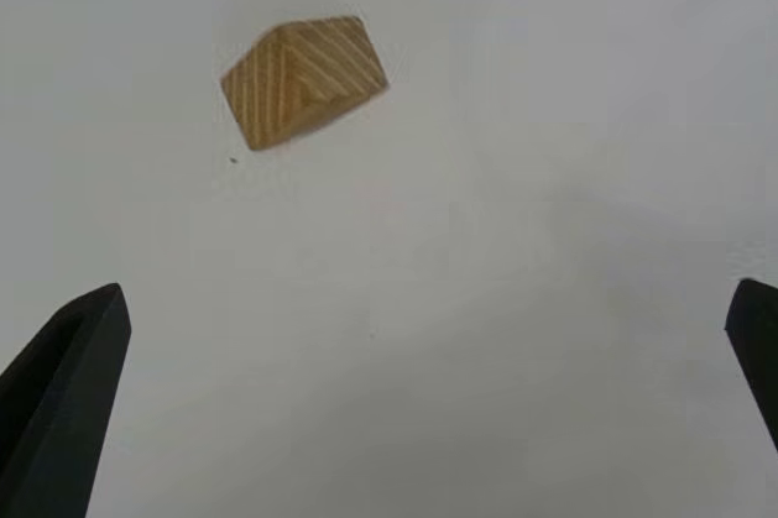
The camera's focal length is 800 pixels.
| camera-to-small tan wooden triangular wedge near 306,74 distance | 226 mm |
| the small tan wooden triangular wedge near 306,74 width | 30 mm |
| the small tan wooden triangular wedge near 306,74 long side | 47 mm |
